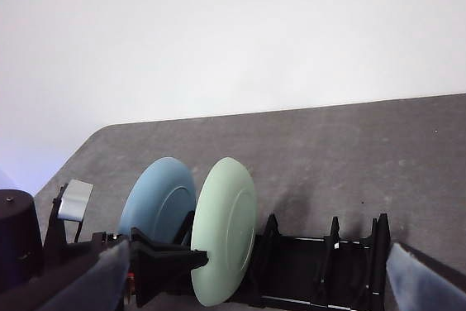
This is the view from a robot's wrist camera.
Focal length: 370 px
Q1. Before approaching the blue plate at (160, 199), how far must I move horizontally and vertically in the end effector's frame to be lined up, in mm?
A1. left by 133 millimeters and down by 139 millimeters

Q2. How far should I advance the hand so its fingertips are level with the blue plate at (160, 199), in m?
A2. 0.34 meters

